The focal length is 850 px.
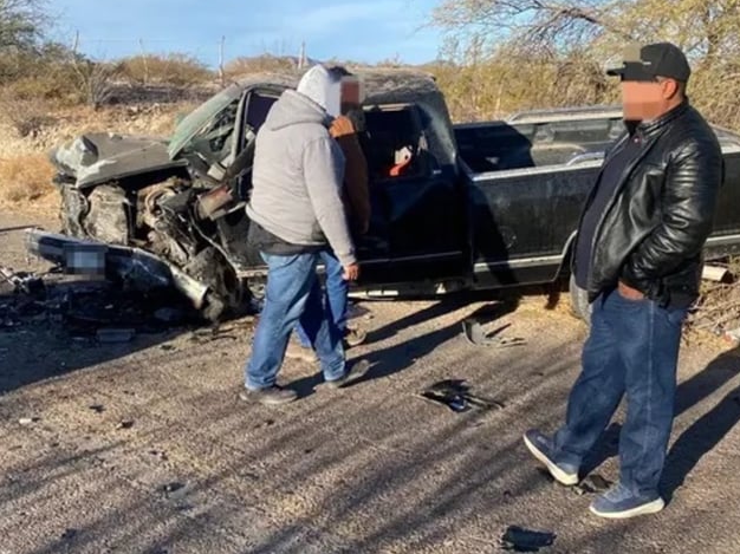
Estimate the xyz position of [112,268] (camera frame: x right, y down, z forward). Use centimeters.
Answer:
(-182, -6, 599)

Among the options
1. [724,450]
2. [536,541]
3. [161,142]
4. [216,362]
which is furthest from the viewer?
[161,142]

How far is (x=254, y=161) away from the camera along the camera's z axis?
15.1 ft

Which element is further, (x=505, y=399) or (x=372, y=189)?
(x=372, y=189)

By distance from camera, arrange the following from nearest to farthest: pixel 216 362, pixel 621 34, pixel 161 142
1. pixel 216 362
2. pixel 161 142
3. pixel 621 34

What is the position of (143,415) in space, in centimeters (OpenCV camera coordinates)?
(-120, 73, 451)

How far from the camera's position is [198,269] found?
5934 mm

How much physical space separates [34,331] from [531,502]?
12.6ft

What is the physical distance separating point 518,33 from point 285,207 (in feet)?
30.8

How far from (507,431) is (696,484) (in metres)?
0.94

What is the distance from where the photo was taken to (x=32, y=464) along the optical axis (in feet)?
12.7

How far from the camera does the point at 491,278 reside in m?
6.11

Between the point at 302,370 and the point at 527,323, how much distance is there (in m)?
2.07

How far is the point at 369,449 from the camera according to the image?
4.17 metres

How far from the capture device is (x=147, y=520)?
3.39m

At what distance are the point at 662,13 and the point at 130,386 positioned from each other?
26.0ft

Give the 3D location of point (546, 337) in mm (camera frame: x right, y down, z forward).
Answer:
(1275, 433, 6249)

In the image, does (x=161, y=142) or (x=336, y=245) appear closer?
(x=336, y=245)

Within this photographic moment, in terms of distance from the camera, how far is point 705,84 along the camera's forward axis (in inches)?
365

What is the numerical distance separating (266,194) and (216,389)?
1224 millimetres

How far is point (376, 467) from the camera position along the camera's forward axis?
396cm

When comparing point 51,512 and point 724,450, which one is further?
point 724,450

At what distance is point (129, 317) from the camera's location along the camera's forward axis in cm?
618
